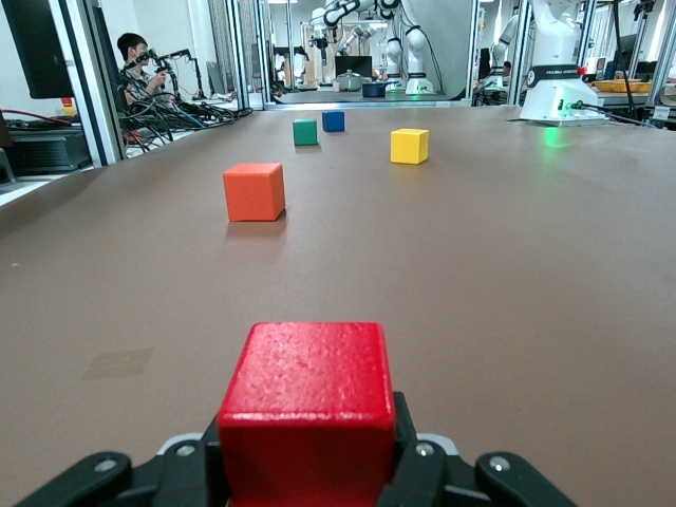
- What's the z-distance of pixel <198, 247> from the camera, in cm? Digits only.
= 35.4
- Looking at this photo, is pixel <326, 232> or pixel <656, 139> farther from where the picture was taken?
= pixel <656, 139>
- If you measured straight from pixel <326, 232> to pixel <615, 204> with a ruler, what would you get, in cm? Digits only.
= 32.3
- distance camera pixel <592, 239>
Use cm. Digits only.
= 35.3
- Pixel <326, 286> is how far from the camera, in cm? Digits only.
= 28.3
- What distance is there between pixel <592, 239> and pixel <363, 459>, in cm? Digits only.
= 32.8
- Give me the range from the camera to pixel <363, 459>. Use cm. Digits only.
= 11.4
- Find the real distance, not the image one, between pixel <198, 247> and pixel <656, 139>. Use cm. Digits only.
= 96.4
